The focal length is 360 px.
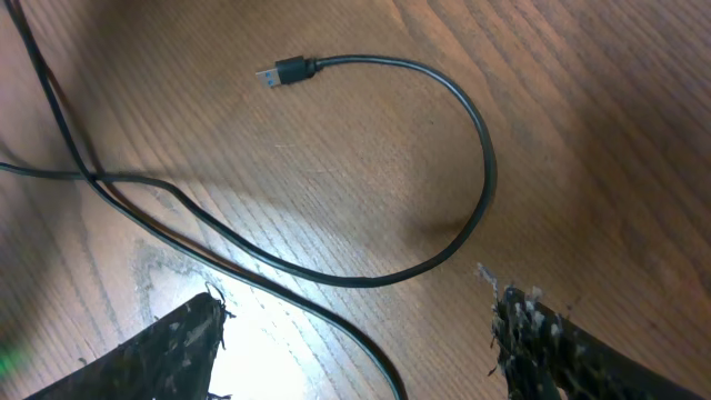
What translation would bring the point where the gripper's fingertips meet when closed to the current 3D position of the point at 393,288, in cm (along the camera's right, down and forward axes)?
(2.4, 1.7, 11.2)

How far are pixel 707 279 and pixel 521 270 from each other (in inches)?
3.64

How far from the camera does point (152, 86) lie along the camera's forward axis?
23.7cm

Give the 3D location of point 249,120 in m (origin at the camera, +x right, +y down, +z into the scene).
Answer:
(-0.065, -0.049, 0.227)

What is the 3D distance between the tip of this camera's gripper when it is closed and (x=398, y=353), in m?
0.12

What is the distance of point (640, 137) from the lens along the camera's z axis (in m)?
0.20

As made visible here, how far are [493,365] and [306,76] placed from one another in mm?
199

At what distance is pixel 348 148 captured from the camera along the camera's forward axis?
217 mm

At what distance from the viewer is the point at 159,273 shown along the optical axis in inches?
8.91

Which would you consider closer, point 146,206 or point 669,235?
point 669,235

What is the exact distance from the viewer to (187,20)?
23.8 centimetres

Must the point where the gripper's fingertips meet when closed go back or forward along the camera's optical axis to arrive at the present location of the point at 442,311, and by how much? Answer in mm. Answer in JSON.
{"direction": "forward", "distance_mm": 108}

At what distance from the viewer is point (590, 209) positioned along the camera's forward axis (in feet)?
0.65

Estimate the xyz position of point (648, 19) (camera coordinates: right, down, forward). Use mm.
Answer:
(167, -101, 202)

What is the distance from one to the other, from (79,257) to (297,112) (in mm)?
172

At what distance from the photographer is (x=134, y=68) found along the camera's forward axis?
240 millimetres

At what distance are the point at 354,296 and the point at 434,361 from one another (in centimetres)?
5.7

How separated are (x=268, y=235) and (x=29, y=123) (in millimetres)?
190

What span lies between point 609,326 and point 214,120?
10.13 inches

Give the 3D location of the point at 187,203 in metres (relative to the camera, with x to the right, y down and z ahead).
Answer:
(-0.104, 0.004, 0.227)

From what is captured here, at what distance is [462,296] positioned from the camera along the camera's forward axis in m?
0.20

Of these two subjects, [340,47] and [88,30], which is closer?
[340,47]

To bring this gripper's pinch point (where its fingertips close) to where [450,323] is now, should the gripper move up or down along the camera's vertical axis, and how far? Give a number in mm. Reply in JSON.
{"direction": "down", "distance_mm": 36}

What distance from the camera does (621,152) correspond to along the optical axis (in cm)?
19.8

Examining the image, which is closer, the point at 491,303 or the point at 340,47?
the point at 491,303
